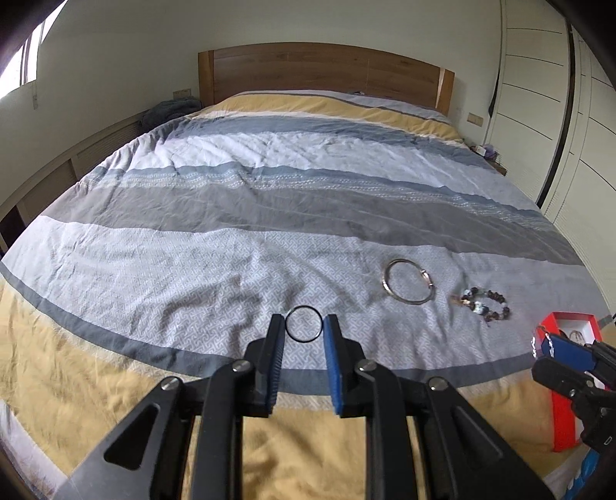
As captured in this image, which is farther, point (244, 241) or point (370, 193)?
point (370, 193)

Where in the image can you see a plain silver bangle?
(387, 276)

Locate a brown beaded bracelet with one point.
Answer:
(497, 298)

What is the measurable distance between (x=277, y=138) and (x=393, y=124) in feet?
2.433

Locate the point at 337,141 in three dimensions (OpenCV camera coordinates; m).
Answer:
(0.103, -0.378, 0.691)

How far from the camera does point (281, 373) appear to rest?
0.609 ft

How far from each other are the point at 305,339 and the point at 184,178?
17.55 inches

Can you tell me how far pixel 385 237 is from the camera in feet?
1.066

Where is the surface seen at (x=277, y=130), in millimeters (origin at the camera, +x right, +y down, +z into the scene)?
(-100, -470, 768)

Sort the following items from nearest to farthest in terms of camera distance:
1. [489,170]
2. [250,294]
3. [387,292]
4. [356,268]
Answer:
[250,294]
[387,292]
[356,268]
[489,170]

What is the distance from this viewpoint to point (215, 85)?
50.67 inches

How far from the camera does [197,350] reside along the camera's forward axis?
192 millimetres

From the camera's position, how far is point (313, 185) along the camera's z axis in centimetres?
43.7

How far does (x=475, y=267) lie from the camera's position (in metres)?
0.294

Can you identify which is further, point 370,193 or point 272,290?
point 370,193

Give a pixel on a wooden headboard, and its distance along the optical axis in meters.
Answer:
[327, 69], 1.209 meters

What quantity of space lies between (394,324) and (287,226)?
195mm

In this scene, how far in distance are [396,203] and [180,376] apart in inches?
16.71

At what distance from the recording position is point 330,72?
122.2cm

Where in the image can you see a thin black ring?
(303, 308)

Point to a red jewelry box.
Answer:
(566, 315)

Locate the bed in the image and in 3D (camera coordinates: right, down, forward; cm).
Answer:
(270, 184), at (-6.7, -14.3, 43.5)

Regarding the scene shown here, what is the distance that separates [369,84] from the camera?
125.3cm
